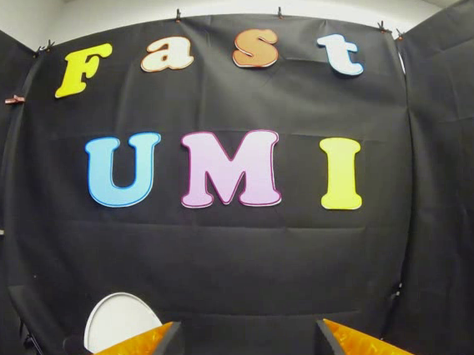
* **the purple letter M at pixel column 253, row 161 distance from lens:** 989 mm
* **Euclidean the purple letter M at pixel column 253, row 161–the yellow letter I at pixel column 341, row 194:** 362 mm
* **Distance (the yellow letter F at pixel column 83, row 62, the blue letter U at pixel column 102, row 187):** 789 mm
